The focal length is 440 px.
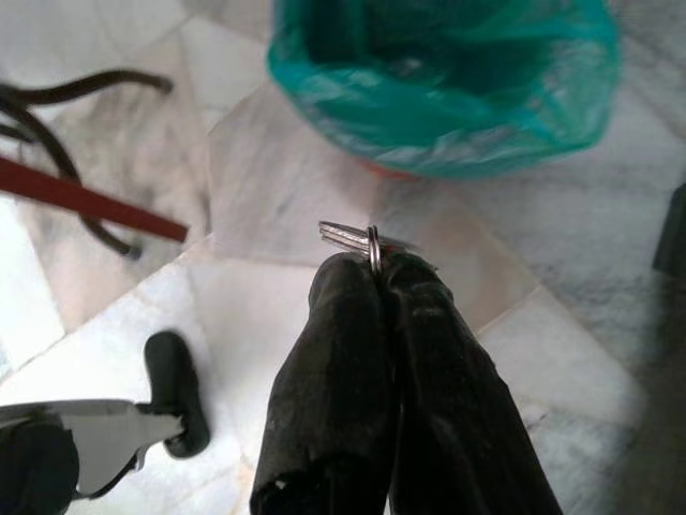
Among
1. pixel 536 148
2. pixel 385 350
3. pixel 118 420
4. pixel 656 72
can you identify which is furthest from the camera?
pixel 656 72

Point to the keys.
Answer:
[362, 239]

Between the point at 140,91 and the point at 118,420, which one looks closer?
the point at 118,420

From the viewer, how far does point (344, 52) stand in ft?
1.655

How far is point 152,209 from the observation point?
0.696m

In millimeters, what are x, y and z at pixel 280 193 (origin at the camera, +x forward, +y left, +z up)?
(678, 97, 92)

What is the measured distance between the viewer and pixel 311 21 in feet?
1.424

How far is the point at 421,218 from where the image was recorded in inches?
25.88

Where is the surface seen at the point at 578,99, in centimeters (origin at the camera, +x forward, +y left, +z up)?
(36.3, -20.0, 13.0)

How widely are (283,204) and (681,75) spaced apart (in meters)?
0.615

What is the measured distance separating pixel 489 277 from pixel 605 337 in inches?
7.41

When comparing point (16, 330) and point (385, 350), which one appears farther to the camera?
point (16, 330)

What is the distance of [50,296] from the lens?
2.330 feet

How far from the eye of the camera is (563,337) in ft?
2.086

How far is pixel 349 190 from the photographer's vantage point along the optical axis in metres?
0.668

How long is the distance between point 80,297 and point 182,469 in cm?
32.3

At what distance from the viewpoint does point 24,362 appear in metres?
0.712

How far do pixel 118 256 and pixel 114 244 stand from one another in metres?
0.075
